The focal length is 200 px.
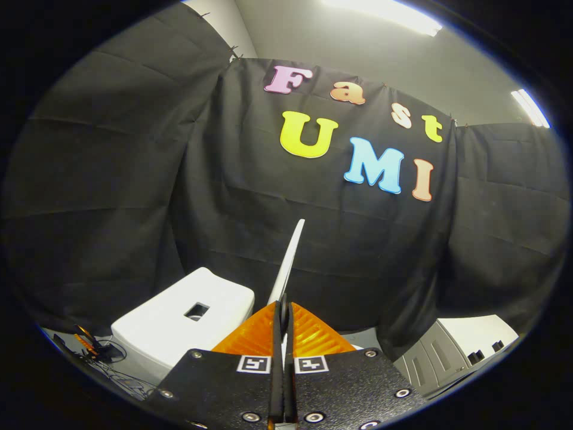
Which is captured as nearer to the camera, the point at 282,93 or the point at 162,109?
the point at 162,109

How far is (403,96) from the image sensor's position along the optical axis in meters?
1.080

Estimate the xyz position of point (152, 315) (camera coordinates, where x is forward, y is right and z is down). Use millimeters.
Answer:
(256, -255, 212)

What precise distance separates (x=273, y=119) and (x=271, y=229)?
2.497 ft

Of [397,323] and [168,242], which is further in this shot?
[397,323]

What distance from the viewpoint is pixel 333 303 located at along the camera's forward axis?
1.046 meters

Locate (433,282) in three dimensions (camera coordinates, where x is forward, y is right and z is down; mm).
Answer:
(994, 1014, 518)

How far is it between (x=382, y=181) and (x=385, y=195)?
0.096m

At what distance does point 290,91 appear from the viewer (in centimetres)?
109.3

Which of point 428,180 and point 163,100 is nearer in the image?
point 163,100

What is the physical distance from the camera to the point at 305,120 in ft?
3.534

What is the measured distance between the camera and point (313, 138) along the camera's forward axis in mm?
1072

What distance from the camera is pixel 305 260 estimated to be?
1025 millimetres

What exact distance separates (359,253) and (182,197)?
40.98 inches

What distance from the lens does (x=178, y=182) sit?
0.952 meters

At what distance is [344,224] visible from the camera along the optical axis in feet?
3.380

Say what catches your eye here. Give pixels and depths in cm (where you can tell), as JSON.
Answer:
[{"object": "thin white toilet lid", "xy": [290, 257]}, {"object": "white toilet tank", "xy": [181, 325], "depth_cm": 26.8}]

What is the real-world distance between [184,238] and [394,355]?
5.777ft
